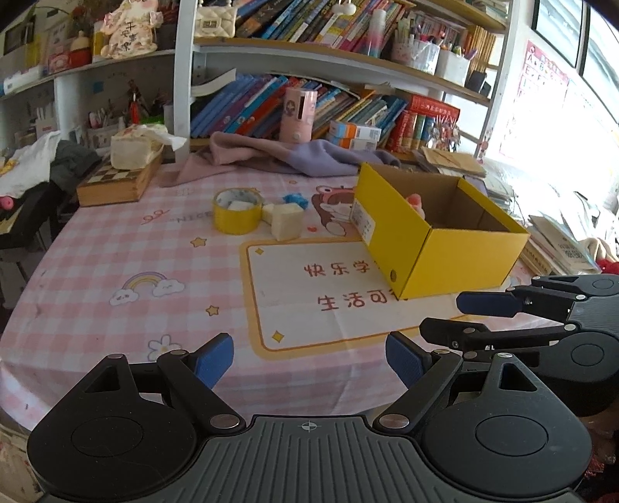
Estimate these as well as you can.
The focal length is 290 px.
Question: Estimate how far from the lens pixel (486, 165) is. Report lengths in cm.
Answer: 83.0cm.

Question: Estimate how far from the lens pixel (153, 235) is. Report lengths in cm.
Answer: 42.4cm.

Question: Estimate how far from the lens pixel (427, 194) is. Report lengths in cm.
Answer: 54.3cm.

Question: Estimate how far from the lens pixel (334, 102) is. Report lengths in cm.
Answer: 74.3cm.

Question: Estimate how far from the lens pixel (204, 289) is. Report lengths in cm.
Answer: 35.4cm.

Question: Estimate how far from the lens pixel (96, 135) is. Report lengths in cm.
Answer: 64.5cm.

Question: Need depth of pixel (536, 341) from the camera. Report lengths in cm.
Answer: 11.1cm.

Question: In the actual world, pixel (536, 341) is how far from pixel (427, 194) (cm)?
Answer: 48.5cm.

